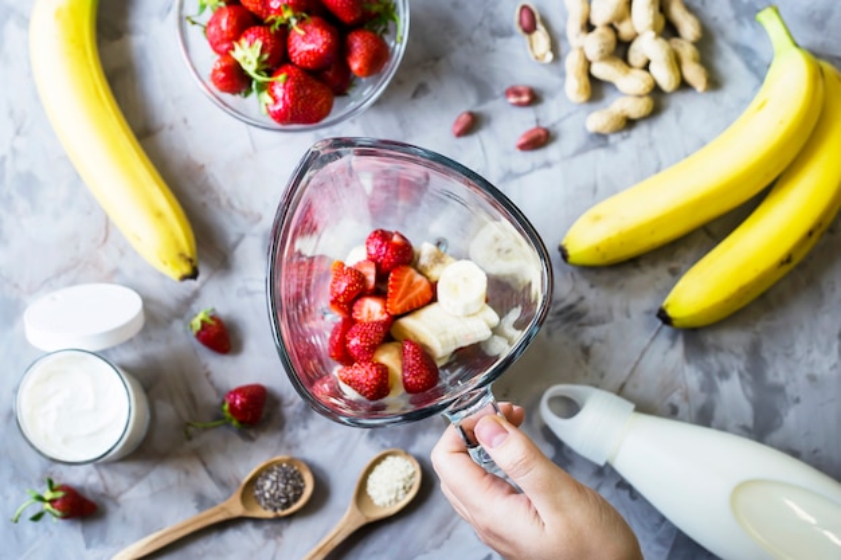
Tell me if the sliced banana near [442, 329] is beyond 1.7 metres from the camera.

no

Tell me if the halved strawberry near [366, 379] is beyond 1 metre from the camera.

no

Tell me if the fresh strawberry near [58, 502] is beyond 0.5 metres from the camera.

yes

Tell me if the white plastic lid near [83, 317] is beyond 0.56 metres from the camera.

yes

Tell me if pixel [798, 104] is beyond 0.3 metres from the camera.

yes

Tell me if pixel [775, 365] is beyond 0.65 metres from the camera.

yes

